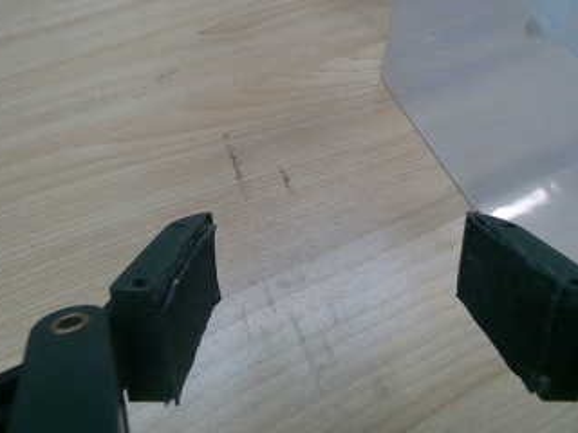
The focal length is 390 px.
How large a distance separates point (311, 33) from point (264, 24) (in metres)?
0.03

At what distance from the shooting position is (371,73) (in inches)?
8.72

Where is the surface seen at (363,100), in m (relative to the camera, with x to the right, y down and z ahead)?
(0.041, -0.064, 0.213)

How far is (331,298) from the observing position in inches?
6.57

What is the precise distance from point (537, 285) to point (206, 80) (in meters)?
0.20

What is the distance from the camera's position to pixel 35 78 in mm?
230

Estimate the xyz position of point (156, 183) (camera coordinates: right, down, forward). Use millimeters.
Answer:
(-66, -17, 196)

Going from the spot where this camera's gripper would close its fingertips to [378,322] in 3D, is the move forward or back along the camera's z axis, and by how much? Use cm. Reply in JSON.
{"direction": "forward", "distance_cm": 4.9}

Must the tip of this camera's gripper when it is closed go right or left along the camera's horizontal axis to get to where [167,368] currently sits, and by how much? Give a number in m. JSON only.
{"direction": "left", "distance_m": 0.035}

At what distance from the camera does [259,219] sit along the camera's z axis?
0.607 ft

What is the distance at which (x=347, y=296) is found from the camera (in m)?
0.17

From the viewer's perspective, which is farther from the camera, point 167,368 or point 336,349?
point 336,349

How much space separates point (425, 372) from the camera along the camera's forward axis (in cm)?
15.3

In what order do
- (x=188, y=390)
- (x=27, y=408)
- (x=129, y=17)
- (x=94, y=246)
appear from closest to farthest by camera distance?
(x=27, y=408)
(x=188, y=390)
(x=94, y=246)
(x=129, y=17)

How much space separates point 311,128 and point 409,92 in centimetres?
5.4

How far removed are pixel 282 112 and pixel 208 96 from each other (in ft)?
0.14

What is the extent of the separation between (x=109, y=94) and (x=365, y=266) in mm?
170

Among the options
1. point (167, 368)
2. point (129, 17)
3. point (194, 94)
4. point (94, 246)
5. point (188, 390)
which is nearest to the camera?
point (167, 368)

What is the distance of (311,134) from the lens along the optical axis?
8.06 inches

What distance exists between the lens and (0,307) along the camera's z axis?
0.17 metres

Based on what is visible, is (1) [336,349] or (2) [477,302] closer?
(2) [477,302]

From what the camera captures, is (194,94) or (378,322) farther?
(194,94)

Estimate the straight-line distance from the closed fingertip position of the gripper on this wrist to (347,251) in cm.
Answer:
6.5

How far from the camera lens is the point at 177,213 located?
188mm

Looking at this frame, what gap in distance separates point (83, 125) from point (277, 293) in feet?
0.46

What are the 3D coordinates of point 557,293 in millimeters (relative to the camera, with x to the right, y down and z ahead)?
(47, 14, 67)

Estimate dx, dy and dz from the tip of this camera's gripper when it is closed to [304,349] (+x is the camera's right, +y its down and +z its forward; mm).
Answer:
(-6, 46, 45)
